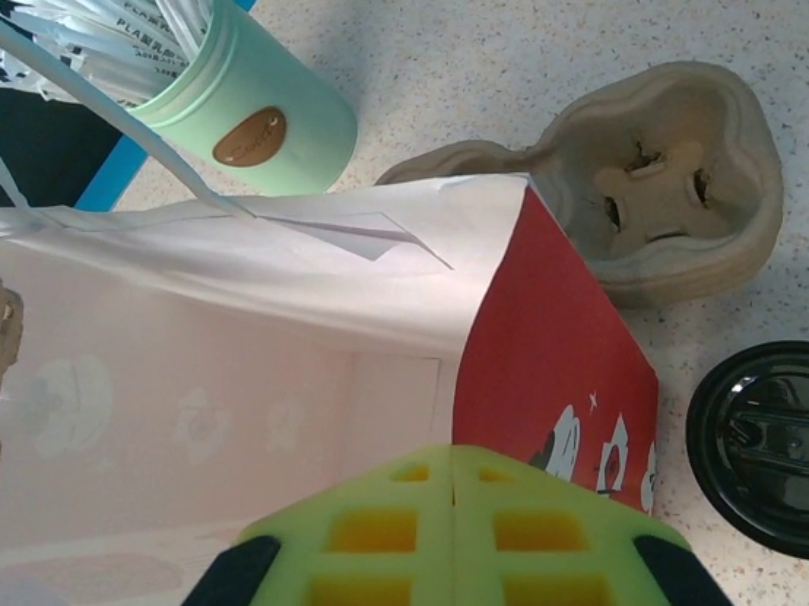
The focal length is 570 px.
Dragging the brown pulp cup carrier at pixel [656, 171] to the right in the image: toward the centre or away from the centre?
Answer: away from the centre
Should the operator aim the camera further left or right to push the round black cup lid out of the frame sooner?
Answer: left
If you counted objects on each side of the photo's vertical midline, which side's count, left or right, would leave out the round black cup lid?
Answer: left
